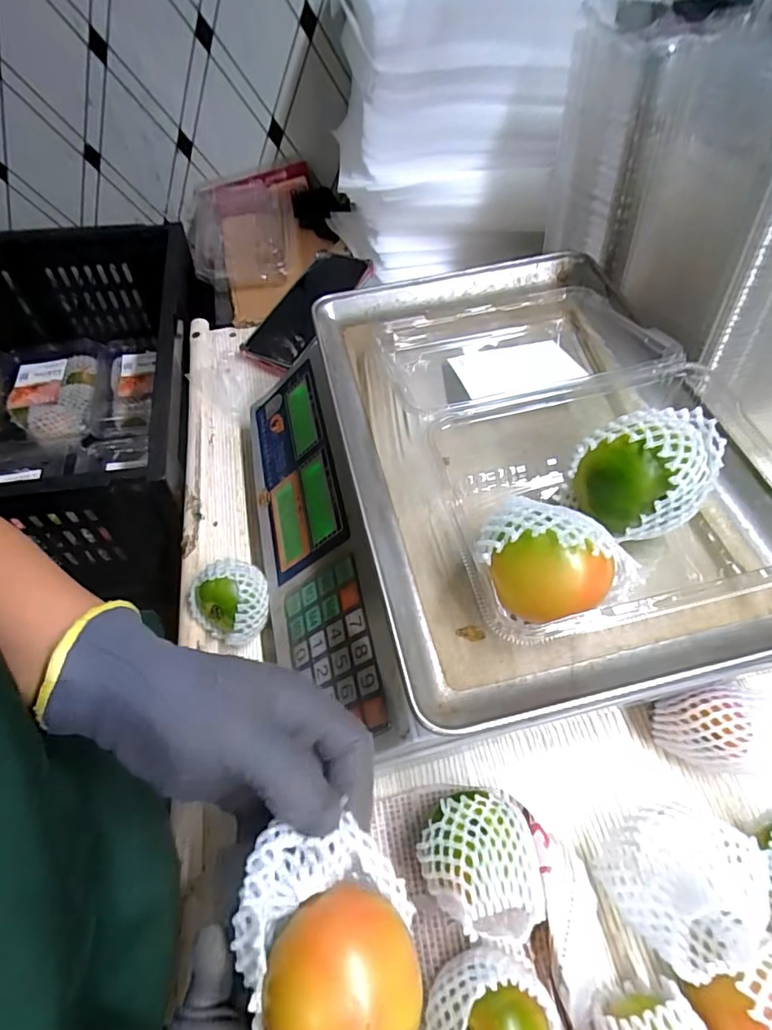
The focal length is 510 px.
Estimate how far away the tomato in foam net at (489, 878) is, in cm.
28.1
